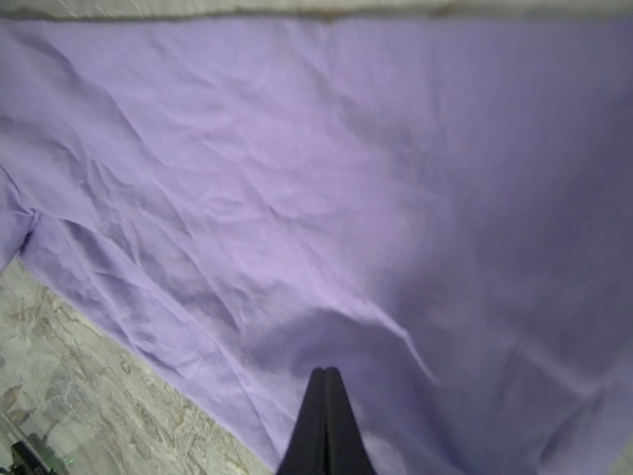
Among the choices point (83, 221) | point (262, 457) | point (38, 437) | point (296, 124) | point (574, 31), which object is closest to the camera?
point (574, 31)

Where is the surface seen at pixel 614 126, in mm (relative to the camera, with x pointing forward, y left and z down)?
(77, -92, -32)

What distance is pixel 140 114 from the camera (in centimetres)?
16.8

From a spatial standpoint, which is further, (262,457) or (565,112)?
(262,457)

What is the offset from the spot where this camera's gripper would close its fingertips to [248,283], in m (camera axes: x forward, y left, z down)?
(0.043, 0.040, -0.027)

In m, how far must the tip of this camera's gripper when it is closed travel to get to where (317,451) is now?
0.04

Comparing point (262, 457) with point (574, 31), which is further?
point (262, 457)

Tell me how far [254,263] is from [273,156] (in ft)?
0.16

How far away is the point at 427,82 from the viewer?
0.10m

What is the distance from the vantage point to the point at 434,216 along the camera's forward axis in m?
0.10

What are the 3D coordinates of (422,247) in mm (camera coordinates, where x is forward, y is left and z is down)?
(106, -43, 4)

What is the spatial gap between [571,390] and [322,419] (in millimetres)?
92

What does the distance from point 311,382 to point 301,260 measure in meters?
0.05

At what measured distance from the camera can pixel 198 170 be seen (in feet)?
0.49

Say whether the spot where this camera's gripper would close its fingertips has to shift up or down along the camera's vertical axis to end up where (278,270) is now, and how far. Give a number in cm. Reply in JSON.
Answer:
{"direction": "up", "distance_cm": 3.4}

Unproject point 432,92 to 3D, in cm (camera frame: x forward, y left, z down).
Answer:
(9.6, -4.3, -5.0)

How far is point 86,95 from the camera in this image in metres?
0.19

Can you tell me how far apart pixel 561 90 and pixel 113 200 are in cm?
24.3

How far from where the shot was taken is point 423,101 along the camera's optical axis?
0.321 feet

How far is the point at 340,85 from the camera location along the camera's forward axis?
110 mm

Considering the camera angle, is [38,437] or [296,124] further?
[38,437]

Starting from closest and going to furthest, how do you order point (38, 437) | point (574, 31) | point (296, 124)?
point (574, 31) < point (296, 124) < point (38, 437)

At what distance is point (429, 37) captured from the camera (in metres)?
0.09

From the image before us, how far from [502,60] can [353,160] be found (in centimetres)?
5.9

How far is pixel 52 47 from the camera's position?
0.21 meters

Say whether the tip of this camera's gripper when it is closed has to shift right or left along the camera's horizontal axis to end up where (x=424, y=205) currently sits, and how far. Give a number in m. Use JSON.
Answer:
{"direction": "right", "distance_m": 0.038}
